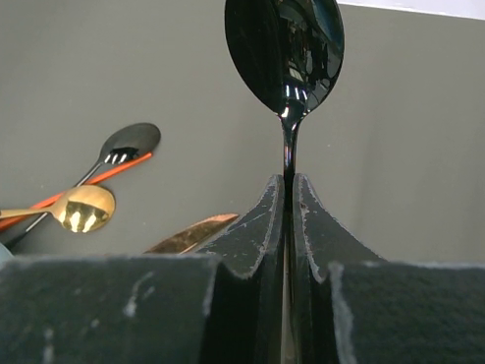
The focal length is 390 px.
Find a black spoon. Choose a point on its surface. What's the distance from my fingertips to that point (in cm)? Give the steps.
Where the fingertips would meet: pixel (290, 183), depth ≈ 14.9 cm
Black spoon: pixel (284, 25), depth ≈ 11.9 cm
Forward = object depth − fingertip depth = 11.9 − 14.9 = -3.0 cm
Right of the fingertips ≈ -0.1 cm
Down from the fingertips ≈ -5.3 cm
Straight-line distance = √(forward² + right² + down²) = √((-3.0)² + (-0.1)² + (-5.3)²) = 6.1 cm
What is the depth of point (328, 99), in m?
0.358
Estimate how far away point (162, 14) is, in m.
0.431
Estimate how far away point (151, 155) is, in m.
0.349
